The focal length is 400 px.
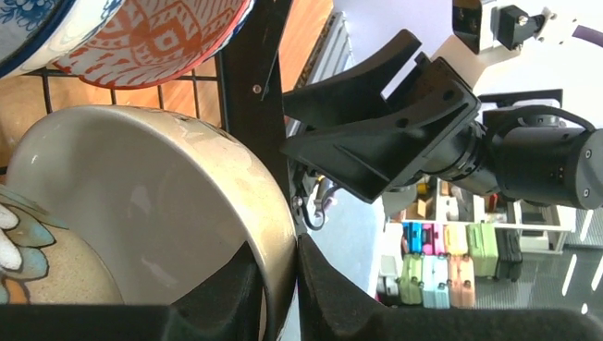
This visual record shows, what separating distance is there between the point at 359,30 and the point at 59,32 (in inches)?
27.13

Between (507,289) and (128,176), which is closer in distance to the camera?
(128,176)

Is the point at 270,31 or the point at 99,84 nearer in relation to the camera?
the point at 99,84

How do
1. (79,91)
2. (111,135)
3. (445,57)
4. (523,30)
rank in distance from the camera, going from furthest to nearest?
(445,57) → (523,30) → (79,91) → (111,135)

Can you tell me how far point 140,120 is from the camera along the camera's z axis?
11.0 cm

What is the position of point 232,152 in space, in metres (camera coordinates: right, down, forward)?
(-0.021, -0.005, 0.123)

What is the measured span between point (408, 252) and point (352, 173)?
4.03m

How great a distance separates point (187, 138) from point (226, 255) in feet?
0.19

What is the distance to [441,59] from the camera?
0.988ft

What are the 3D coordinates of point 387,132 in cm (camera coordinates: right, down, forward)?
(5.7, -2.5, 26.9)

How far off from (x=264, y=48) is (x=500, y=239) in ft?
14.14

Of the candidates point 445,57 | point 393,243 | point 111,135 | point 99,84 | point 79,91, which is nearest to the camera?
point 111,135

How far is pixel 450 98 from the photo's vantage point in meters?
0.26

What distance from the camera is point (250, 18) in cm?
27.1

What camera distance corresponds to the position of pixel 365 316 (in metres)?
0.07

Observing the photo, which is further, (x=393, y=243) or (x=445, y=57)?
(x=393, y=243)

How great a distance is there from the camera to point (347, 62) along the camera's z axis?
0.74m

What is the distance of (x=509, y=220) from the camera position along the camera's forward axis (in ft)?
13.46

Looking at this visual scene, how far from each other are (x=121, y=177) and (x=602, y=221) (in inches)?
204.35

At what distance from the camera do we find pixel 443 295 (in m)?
3.81

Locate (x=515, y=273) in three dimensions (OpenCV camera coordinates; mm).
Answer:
(2125, 1023, 4017)

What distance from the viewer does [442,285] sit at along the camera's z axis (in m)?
3.84

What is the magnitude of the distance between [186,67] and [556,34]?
234mm
